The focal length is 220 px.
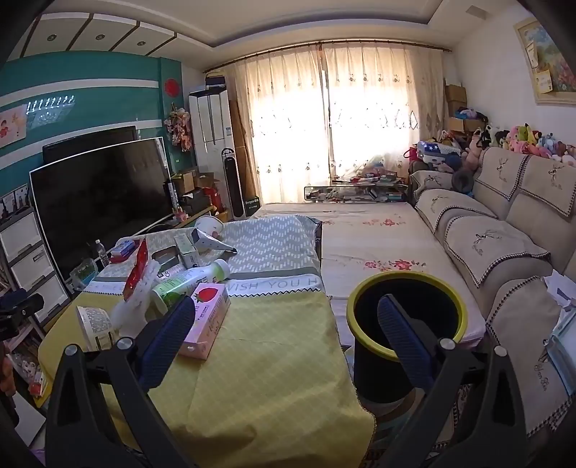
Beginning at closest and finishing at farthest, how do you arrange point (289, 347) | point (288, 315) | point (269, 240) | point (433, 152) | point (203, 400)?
1. point (203, 400)
2. point (289, 347)
3. point (288, 315)
4. point (269, 240)
5. point (433, 152)

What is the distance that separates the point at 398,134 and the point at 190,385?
3083 millimetres

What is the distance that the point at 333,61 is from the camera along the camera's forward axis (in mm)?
2165

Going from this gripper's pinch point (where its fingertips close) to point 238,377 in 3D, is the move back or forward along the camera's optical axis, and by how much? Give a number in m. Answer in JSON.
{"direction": "forward", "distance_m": 0.093}

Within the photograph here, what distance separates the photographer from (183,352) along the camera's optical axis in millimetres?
245

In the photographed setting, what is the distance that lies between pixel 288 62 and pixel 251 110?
34.95 inches

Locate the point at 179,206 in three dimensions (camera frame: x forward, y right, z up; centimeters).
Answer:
(209.6, -110.0, 30.3)

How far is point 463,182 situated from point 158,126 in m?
3.352

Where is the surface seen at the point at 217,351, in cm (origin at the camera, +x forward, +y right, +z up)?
(26.1, -9.3, -15.7)

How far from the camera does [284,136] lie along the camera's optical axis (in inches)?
110.39

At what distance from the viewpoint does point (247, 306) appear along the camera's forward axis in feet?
1.123

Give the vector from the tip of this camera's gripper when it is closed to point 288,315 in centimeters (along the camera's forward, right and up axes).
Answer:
(18.6, 0.3, -8.3)

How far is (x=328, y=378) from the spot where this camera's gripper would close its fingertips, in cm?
15.8

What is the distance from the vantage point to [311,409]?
0.176 metres

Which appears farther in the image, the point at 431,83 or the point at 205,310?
the point at 431,83

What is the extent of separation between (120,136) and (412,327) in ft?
7.693

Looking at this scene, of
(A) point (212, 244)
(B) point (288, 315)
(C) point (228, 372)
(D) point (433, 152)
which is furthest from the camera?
(D) point (433, 152)

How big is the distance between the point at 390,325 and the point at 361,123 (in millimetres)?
2948

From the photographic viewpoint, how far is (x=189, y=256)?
382 millimetres

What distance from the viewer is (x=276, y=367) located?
0.764ft

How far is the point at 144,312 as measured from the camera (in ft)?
0.915

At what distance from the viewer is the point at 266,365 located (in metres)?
0.237

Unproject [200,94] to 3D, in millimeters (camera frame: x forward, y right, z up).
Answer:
(2249, -1080, 1790)

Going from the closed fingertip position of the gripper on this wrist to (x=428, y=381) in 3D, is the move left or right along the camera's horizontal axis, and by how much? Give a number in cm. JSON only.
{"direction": "right", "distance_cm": 4.7}

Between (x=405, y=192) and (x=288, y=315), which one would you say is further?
(x=405, y=192)

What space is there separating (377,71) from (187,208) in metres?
2.858
